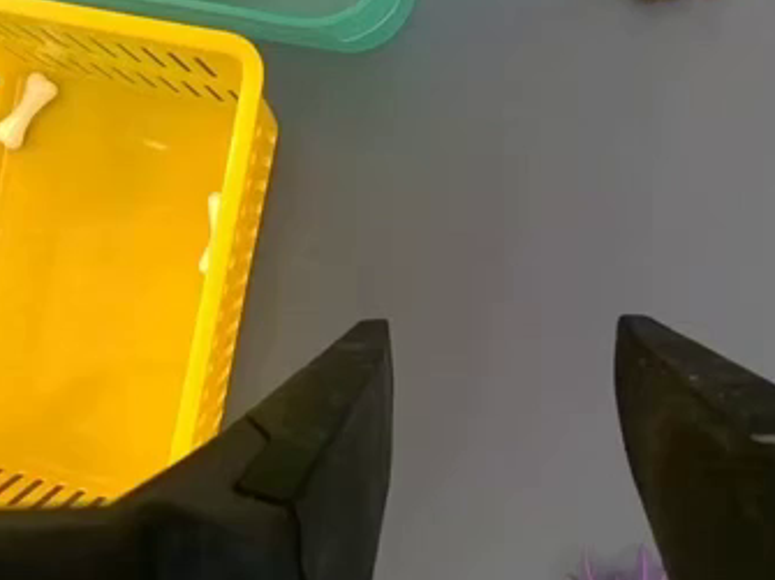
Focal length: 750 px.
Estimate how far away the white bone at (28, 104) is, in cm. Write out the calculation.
Physical span ~ 2.5 cm
Endpoints: (1, 143), (47, 79)
Apparent span = sqrt((47 - 1)**2 + (143 - 79)**2) = 79 px
Depth = focal length * physical span / apparent span = 750 * 2.5 / 79 = 23.7 cm
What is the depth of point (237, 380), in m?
0.235
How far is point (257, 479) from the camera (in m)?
0.062
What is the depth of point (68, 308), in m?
0.238
